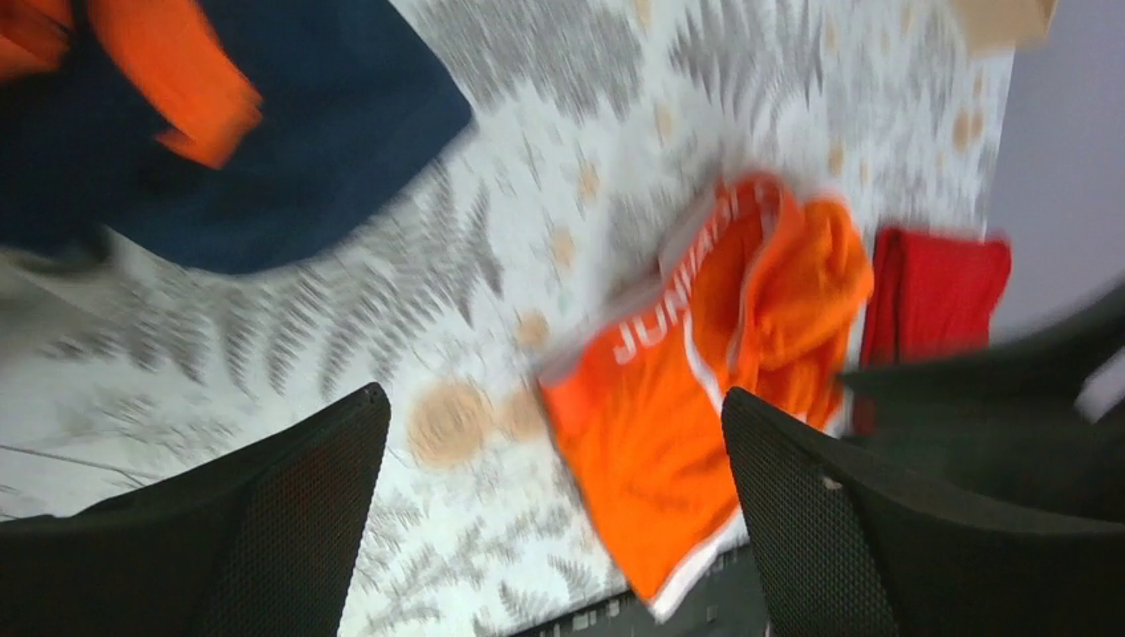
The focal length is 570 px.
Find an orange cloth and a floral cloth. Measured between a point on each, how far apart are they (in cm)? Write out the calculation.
Orange cloth: at (739, 319), depth ≈ 33.0 cm
Floral cloth: at (642, 96), depth ≈ 29.2 cm
Gap across the image ≈ 13.0 cm
Depth gap = 33.0 - 29.2 = 3.8 cm
Straight-line distance = √(gap across the image² + depth gap²) = √(13.0² + 3.8²) = 13.5 cm
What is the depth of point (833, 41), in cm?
39.1
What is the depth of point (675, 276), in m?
0.305
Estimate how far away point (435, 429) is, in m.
0.248
